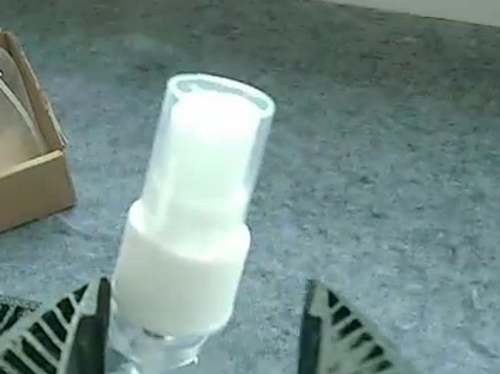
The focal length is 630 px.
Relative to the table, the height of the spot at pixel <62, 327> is 6.9 inches.
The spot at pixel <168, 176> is 7.3 inches above the table.
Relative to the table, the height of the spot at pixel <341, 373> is 6.6 inches.
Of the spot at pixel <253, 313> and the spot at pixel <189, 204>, the spot at pixel <253, 313> is lower.
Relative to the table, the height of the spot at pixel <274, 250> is 0.0 inches.
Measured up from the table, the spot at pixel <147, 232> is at 6.9 inches.
